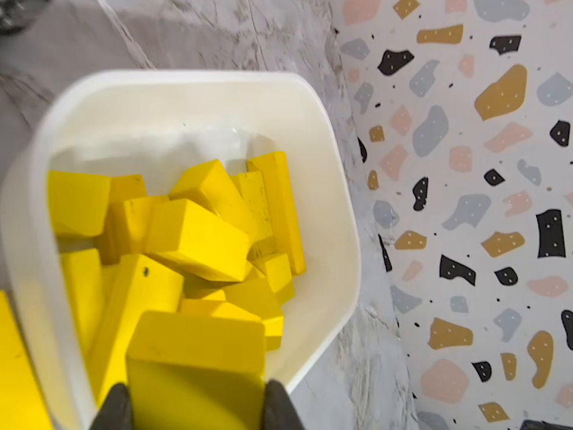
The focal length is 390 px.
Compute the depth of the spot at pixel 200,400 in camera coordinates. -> 8.3 cm
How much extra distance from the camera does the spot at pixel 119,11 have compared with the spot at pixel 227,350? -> 14.4 cm
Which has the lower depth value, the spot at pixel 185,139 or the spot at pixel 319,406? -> the spot at pixel 185,139
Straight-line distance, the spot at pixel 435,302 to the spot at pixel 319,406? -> 28.6 cm
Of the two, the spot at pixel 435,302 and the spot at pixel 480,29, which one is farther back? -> the spot at pixel 435,302
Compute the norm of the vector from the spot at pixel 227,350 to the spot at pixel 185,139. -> 20.1 cm
